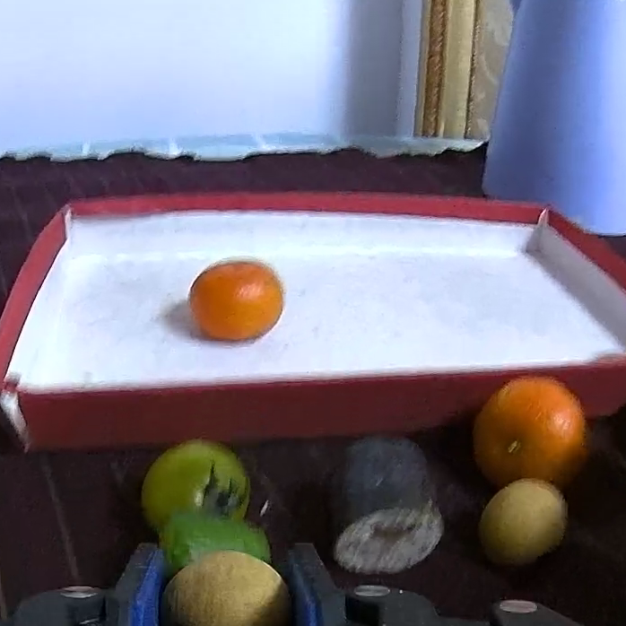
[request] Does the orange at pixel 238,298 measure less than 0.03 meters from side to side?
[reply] no
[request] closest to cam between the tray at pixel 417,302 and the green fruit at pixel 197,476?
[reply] The green fruit is closer.
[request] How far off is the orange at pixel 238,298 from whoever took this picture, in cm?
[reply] Maybe 30.0 centimeters.
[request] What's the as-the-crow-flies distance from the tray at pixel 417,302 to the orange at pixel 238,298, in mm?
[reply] My estimate is 110 millimeters.
